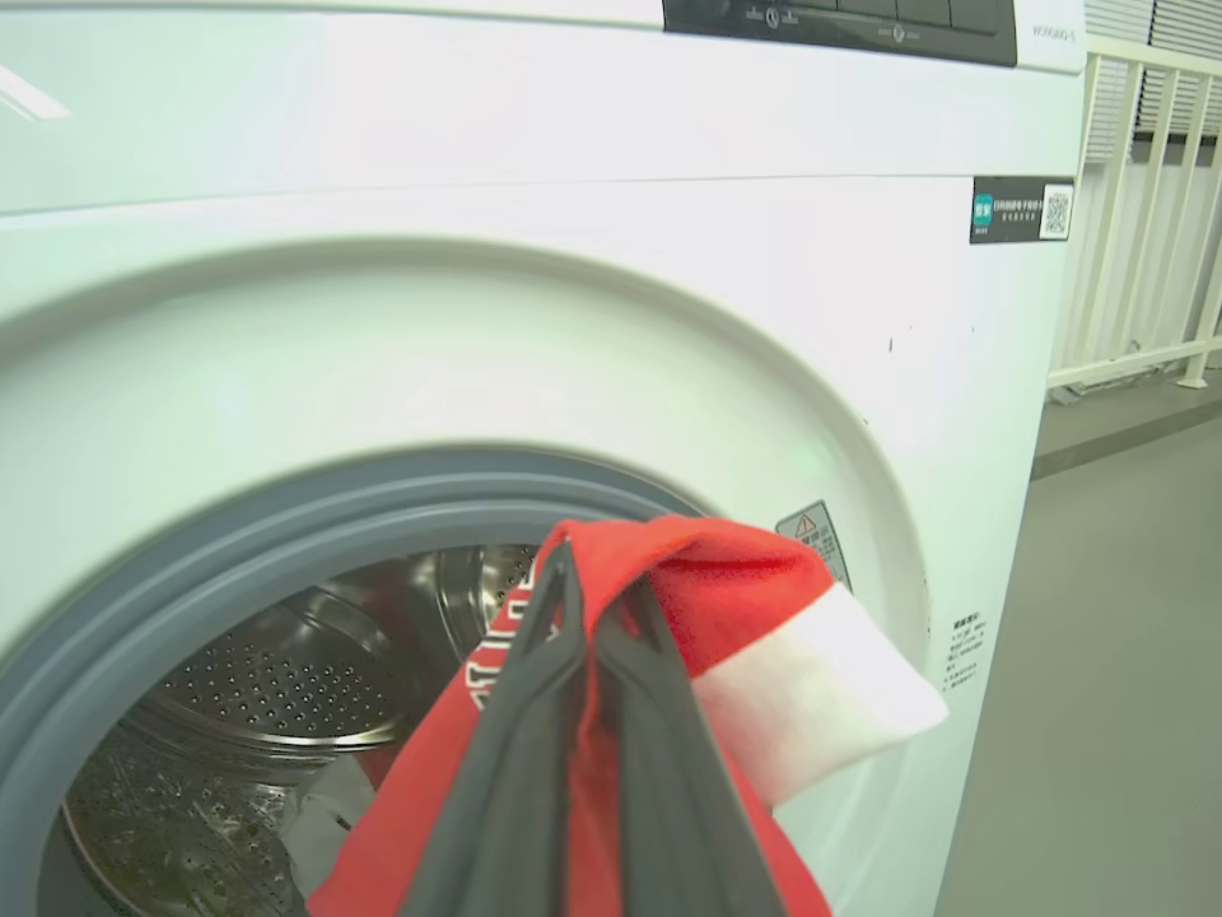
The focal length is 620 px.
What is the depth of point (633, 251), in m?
0.175
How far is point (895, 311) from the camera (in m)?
0.224
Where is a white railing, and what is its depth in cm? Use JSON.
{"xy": [1183, 217], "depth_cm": 130.7}
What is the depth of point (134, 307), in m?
0.136
